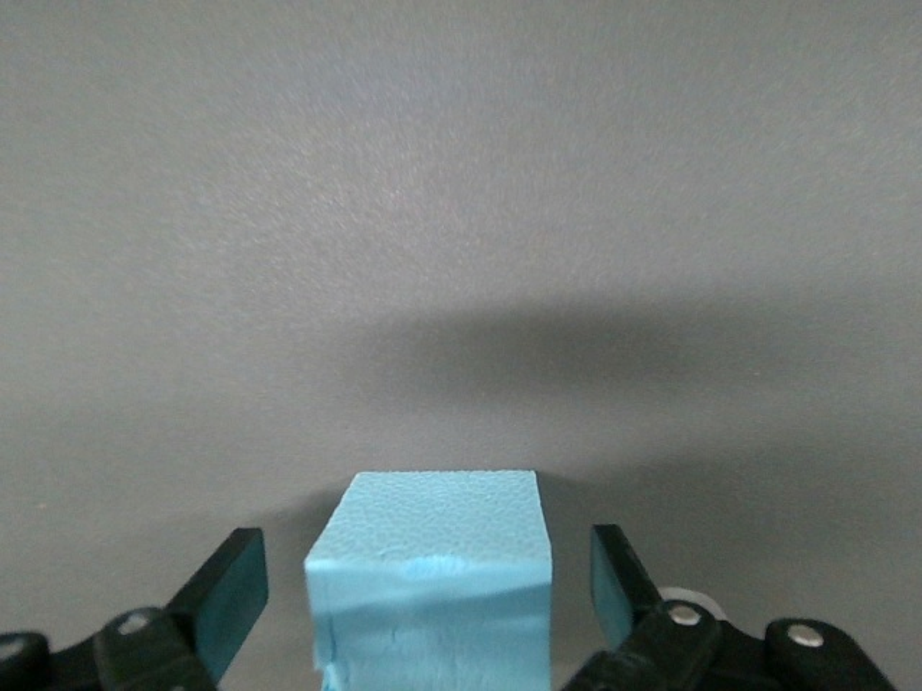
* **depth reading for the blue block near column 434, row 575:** 122 mm
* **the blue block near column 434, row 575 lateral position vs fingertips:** right 4 mm
